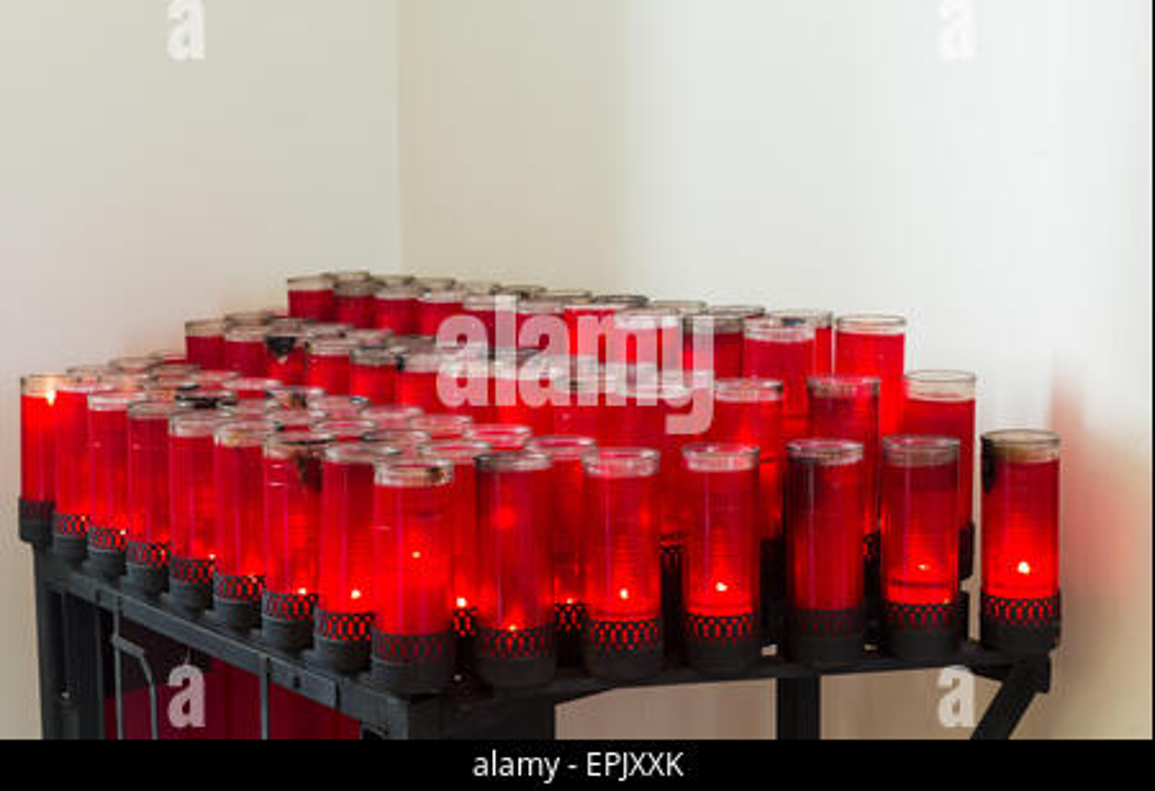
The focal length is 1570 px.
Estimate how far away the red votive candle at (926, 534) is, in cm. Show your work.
Edges: (920, 436), (920, 661)
Physical size ≈ 26.4 cm
Size in the image = 661 − 436 = 225 px
Depth = focal length × physical size ÷ size in the image = 1570 × 26.4 ÷ 225 = 184.2 cm
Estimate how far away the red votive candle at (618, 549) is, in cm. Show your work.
Edges: (620, 447), (623, 678)
Physical size ≈ 26.0 cm
Size in the image = √((623 − 620)² + (678 − 447)²) = 231 px
Depth = focal length × physical size ÷ size in the image = 1570 × 26.0 ÷ 231 = 176.7 cm
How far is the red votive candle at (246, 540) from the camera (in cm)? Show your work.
Edges: (243, 420), (233, 630)
Physical size ≈ 26.7 cm
Size in the image = √((243 − 233)² + (630 − 420)²) = 210 px
Depth = focal length × physical size ÷ size in the image = 1570 × 26.7 ÷ 210 = 199.6 cm
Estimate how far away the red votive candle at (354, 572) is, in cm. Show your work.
Edges: (360, 441), (332, 669)
Physical size ≈ 26.6 cm
Size in the image = √((360 − 332)² + (669 − 441)²) = 230 px
Depth = focal length × physical size ÷ size in the image = 1570 × 26.6 ÷ 230 = 181.6 cm
